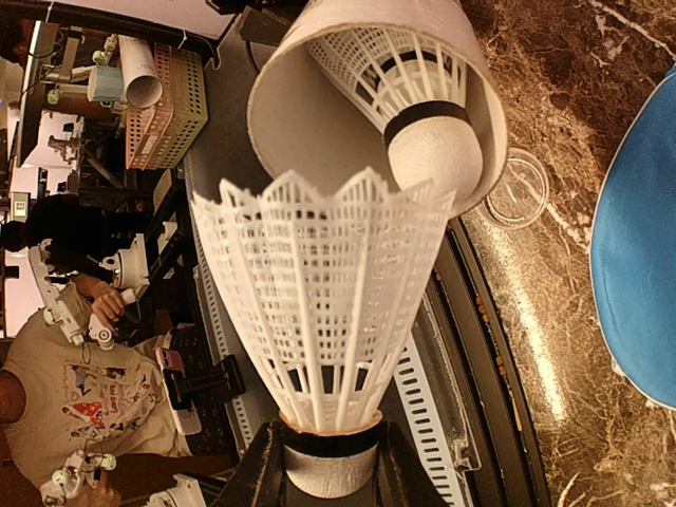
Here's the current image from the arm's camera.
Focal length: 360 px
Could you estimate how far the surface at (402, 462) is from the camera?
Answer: Its depth is about 7.1 cm.
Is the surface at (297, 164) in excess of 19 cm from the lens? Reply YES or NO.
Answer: NO
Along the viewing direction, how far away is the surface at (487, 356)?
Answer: Looks like 28.5 cm.
